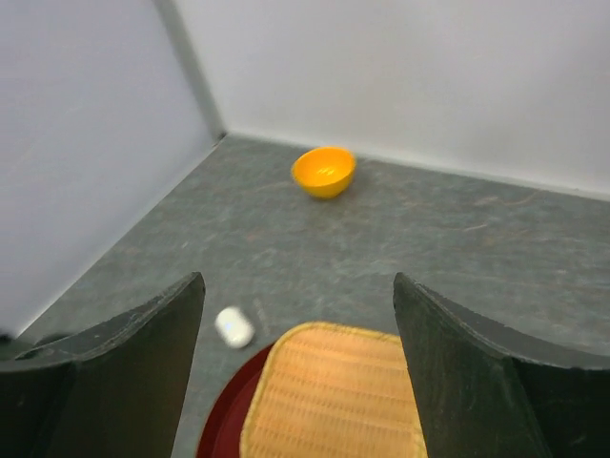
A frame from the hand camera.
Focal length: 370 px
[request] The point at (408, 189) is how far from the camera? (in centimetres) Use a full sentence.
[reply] The camera sees the point at (408, 189) at a depth of 67.2 cm.
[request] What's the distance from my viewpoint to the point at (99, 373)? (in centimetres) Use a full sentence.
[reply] The point at (99, 373) lies at roughly 7.2 cm from the camera.
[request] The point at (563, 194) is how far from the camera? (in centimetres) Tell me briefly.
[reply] The point at (563, 194) sits 59.2 cm from the camera.
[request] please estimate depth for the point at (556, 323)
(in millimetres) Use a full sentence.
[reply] The point at (556, 323) appears at a camera distance of 455 mm.
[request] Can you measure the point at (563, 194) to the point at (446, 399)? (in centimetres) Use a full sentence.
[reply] The vector from the point at (563, 194) to the point at (446, 399) has a length of 63.6 cm.
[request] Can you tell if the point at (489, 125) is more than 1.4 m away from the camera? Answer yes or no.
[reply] no
